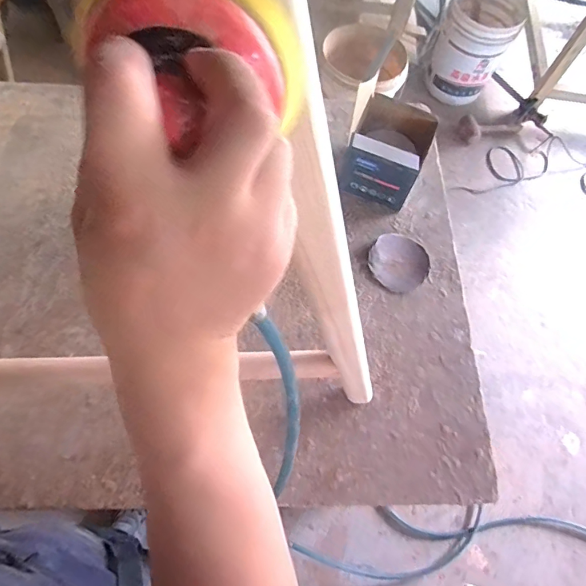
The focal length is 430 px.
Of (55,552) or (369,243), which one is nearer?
(55,552)

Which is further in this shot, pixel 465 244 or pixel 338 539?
pixel 465 244

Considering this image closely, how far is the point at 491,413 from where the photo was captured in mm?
1424

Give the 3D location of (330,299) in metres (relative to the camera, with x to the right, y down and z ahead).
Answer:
(0.037, 0.007, 0.426)

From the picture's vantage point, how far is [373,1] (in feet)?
4.825

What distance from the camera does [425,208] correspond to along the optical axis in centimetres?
82.9

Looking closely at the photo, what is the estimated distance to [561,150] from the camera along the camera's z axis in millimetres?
1706

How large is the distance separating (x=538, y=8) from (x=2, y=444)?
7.898 ft

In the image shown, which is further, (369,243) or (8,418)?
(369,243)

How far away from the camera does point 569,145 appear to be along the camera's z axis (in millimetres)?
1709

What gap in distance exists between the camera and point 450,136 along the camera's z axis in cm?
180.4

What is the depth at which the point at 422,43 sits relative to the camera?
1.943 m

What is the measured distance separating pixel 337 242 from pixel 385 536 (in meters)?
1.181

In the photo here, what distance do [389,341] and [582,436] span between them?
1076 mm

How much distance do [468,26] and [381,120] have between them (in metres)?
1.147

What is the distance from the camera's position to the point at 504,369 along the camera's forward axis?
1417mm

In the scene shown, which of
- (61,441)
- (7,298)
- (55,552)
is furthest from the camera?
(7,298)

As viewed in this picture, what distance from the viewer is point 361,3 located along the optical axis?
4.808 feet

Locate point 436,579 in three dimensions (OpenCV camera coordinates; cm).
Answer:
(40.8, 81.6, 122.6)

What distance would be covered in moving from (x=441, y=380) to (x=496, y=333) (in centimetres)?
94.9

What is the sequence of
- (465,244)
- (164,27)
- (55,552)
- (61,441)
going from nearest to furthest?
(164,27)
(55,552)
(61,441)
(465,244)

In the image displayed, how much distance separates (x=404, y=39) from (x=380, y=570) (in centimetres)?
207.7

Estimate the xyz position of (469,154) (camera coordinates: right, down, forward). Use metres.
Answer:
(0.722, -0.566, 1.757)
